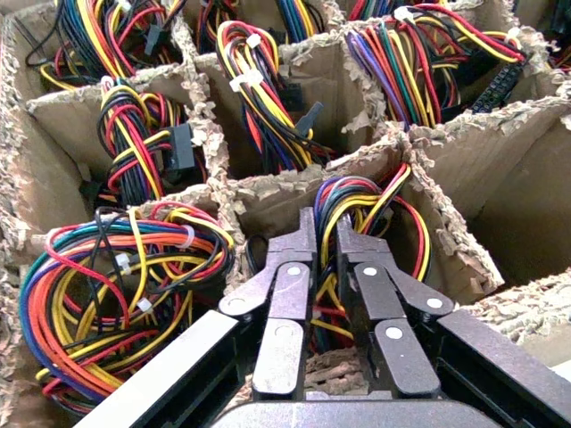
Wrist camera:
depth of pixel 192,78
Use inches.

8.4 inches.

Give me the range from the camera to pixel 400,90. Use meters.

0.209 meters.

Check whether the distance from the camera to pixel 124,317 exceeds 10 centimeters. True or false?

True.

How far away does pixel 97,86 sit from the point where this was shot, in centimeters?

21.7 centimeters.

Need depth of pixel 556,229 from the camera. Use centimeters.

22.3 centimeters.

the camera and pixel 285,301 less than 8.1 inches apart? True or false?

True.

